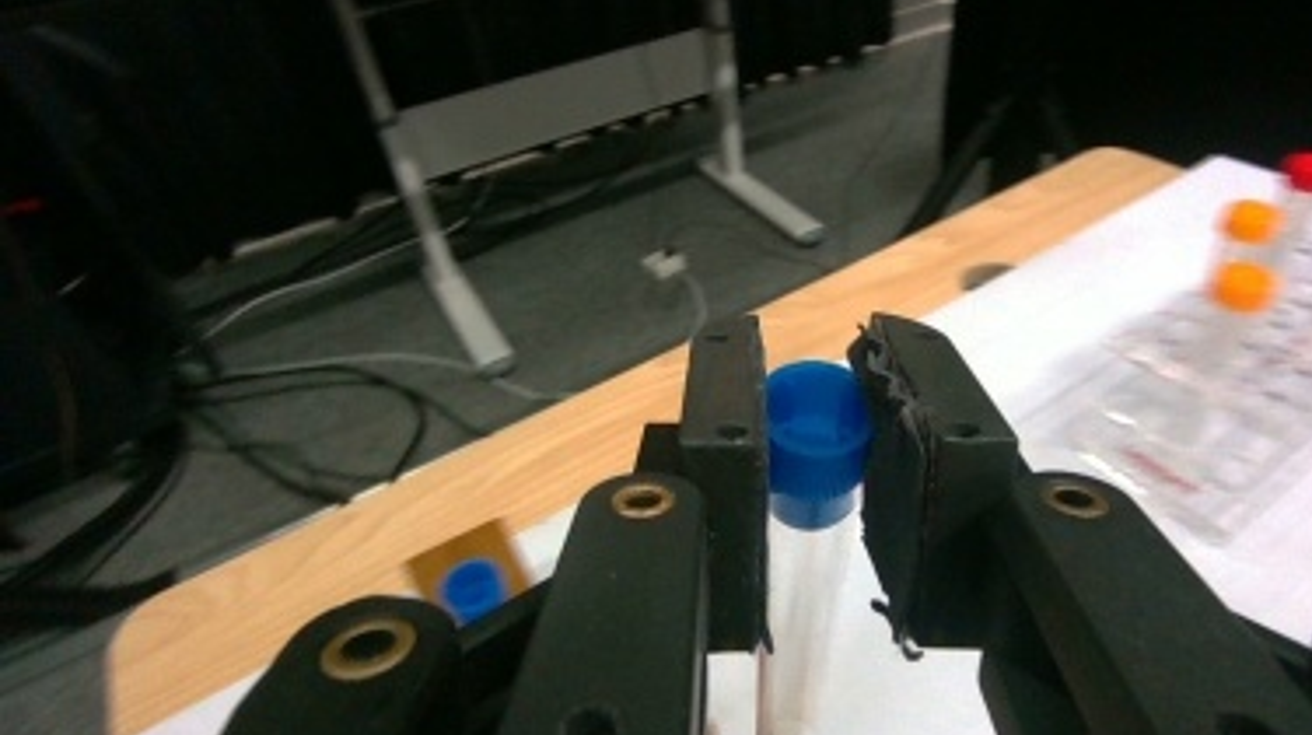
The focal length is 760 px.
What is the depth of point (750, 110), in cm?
235.1
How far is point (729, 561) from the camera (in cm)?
8.0
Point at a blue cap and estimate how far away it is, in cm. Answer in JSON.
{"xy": [816, 400], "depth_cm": 9.7}
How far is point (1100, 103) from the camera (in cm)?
140.9
